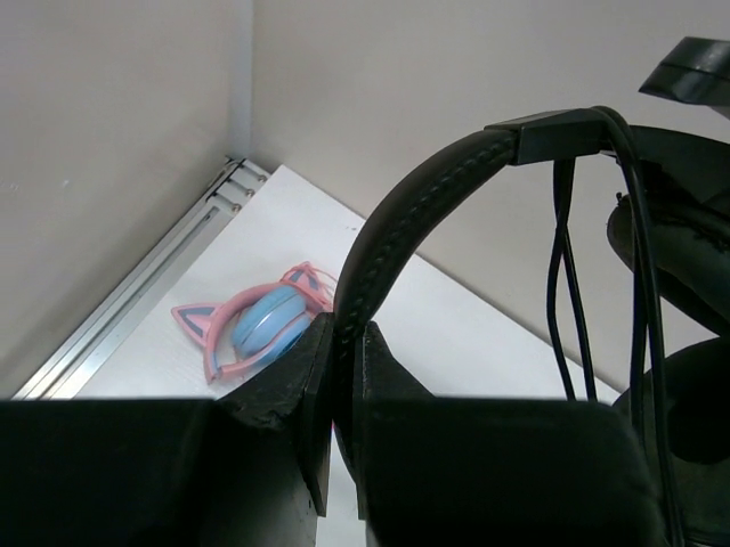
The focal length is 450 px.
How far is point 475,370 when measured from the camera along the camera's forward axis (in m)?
0.59

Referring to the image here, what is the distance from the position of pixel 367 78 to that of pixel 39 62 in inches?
10.79

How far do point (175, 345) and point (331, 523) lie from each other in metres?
0.25

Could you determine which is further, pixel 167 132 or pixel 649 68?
pixel 167 132

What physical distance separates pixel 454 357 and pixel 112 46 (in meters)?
0.48

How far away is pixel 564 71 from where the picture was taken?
34.7 centimetres

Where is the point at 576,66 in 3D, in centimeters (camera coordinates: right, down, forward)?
(16.2, -16.2, 33.9)

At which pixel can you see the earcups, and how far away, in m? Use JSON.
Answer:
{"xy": [684, 399], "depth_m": 0.172}

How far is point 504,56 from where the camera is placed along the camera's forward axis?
0.36 meters

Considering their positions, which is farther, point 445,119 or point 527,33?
point 445,119

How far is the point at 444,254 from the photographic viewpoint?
0.60 m

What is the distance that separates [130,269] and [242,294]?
157 mm

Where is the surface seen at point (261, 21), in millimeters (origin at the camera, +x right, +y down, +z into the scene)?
(-106, -264, 456)

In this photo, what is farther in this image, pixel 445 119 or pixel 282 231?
pixel 282 231

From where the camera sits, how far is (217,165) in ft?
1.95

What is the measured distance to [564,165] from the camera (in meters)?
0.14

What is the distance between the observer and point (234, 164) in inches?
24.25

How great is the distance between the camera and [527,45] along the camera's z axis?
34.6cm
